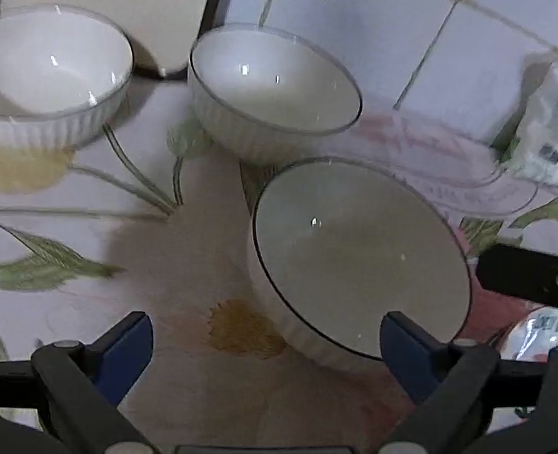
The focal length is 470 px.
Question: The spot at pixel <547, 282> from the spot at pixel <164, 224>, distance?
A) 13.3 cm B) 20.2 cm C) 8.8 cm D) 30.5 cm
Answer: B

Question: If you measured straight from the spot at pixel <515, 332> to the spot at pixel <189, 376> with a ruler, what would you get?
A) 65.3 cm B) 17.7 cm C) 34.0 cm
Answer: B

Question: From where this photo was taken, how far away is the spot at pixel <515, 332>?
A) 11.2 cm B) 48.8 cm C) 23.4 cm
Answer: C

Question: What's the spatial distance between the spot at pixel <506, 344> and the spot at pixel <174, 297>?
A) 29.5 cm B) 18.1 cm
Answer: B

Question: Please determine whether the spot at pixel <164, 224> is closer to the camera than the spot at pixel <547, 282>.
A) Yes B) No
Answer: B

